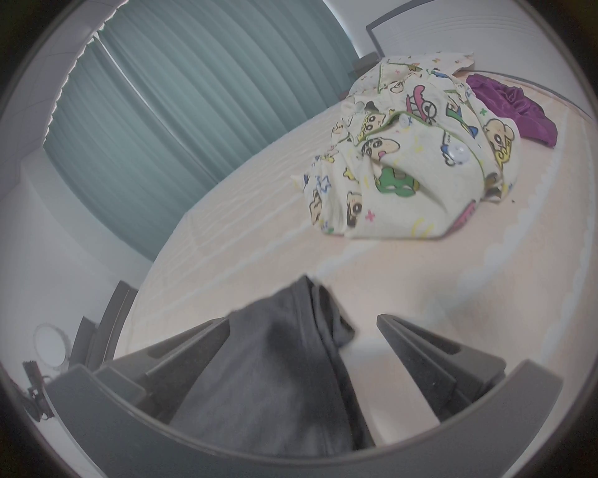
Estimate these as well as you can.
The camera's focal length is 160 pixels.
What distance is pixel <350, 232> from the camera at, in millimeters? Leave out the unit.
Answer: 144
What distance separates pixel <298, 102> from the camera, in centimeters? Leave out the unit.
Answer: 107.1
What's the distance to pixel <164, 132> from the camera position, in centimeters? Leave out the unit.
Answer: 96.4
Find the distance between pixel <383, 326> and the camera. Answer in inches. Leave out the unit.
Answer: 3.2
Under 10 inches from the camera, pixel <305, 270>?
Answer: yep
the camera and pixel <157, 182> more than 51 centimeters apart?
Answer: yep
